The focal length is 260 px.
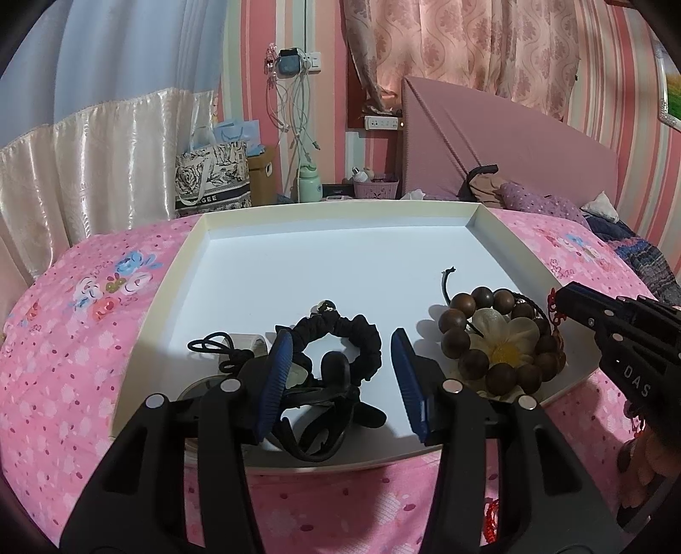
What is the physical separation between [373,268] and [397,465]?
0.547 ft

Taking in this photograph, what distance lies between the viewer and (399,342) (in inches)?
4.19

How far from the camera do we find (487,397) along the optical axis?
0.390 feet

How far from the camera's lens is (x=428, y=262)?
247 millimetres

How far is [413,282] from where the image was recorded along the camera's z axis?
22.3cm

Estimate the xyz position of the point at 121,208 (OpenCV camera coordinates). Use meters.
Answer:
(-0.509, -0.148, 0.444)

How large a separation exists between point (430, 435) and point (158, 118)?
27.91 inches

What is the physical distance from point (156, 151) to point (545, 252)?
768 mm

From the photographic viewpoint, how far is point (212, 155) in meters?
0.648

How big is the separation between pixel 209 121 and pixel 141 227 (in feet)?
2.846

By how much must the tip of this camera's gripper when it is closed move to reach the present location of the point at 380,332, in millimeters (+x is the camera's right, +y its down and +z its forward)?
(29, 8, 50)

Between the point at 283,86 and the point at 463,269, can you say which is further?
the point at 283,86

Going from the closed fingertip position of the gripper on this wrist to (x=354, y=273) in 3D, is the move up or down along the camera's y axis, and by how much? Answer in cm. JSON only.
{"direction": "up", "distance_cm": 3.3}

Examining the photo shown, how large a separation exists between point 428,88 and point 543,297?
1060mm

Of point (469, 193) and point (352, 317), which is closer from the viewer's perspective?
point (352, 317)

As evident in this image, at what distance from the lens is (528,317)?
15.4cm

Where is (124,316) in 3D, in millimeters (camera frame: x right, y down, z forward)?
(-192, 40, 174)

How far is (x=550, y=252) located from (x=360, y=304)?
262 millimetres

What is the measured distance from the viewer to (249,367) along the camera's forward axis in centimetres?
8.7

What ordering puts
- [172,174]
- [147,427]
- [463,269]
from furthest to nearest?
1. [172,174]
2. [463,269]
3. [147,427]

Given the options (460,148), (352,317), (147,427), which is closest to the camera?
(147,427)

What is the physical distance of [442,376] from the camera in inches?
3.23

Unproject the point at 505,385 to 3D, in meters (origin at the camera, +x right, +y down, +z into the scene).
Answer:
(0.091, 0.063, 0.114)

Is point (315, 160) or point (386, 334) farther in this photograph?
point (315, 160)

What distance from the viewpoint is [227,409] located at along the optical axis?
63mm

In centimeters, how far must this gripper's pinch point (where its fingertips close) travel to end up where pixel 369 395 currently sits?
4.4

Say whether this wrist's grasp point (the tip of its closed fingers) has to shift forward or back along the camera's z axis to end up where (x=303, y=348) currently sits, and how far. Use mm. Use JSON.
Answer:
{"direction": "forward", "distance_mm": 32}
